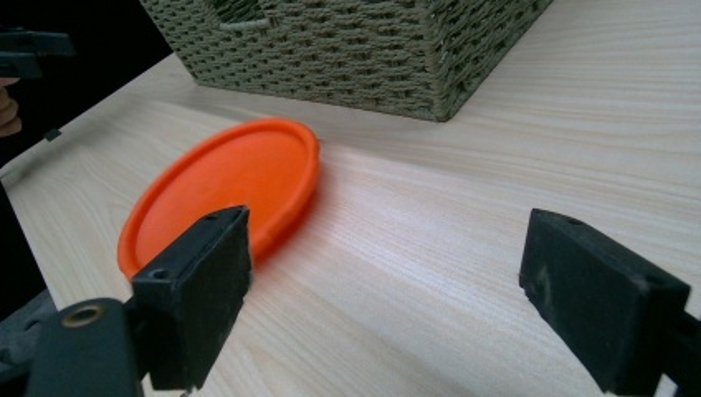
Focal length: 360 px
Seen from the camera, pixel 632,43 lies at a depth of 222 millimeters.
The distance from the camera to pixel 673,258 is 132 millimeters.
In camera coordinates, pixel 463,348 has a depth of 138 millimeters.
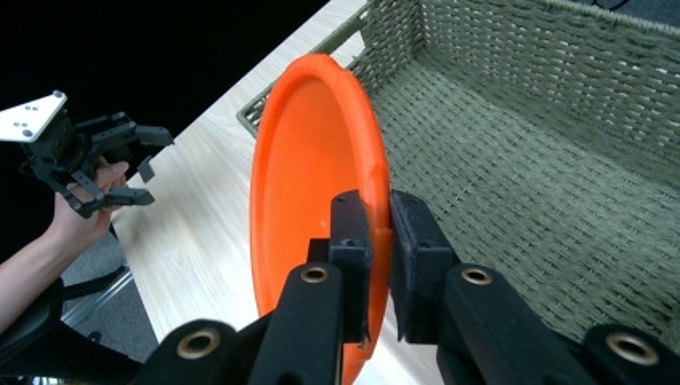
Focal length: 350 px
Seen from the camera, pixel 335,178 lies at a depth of 184 millimeters.
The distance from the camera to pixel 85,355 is 549 millimeters.
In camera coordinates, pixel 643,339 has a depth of 53 millimeters.
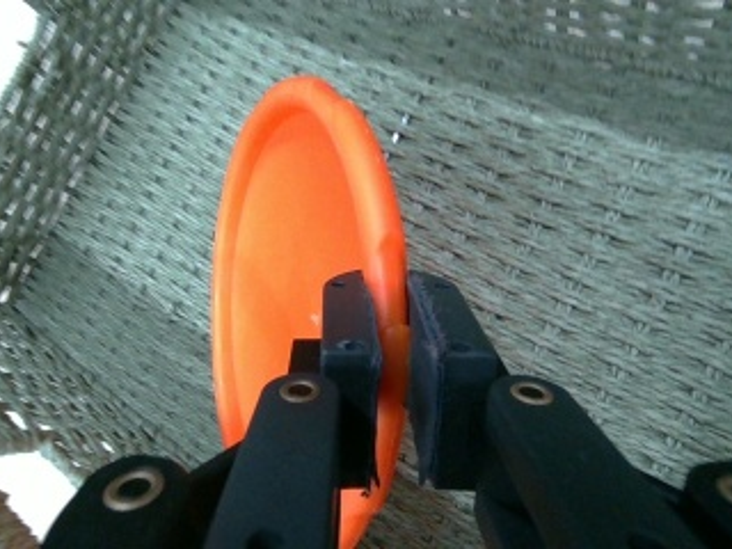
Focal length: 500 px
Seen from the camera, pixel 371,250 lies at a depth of 100 millimeters.
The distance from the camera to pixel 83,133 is 293 millimeters.
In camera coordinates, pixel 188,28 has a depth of 300 millimeters.
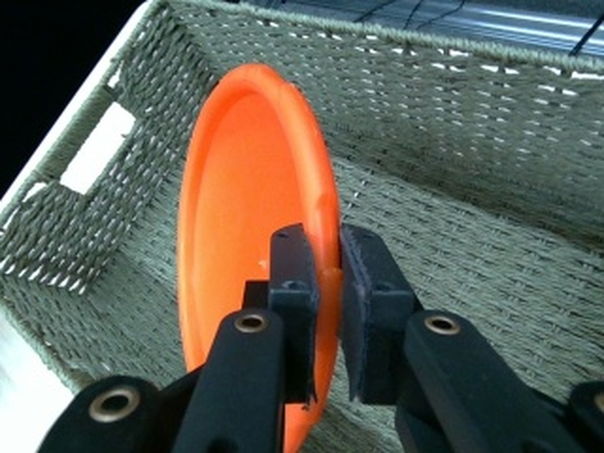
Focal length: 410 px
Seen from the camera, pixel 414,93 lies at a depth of 259 millimeters.
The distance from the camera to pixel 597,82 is 187 millimeters.
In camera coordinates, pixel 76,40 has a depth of 615 millimeters.
